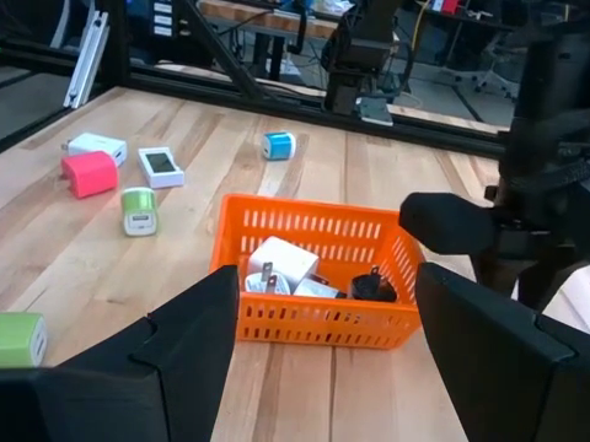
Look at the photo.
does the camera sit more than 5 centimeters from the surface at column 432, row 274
yes
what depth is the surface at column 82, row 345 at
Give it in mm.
about 261 millimeters
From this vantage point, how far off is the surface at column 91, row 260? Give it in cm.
about 32.2 centimeters
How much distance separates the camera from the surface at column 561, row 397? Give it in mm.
about 56 millimeters
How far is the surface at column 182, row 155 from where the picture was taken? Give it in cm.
about 48.8 centimeters
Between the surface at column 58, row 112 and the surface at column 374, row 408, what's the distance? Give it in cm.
about 52.4 centimeters
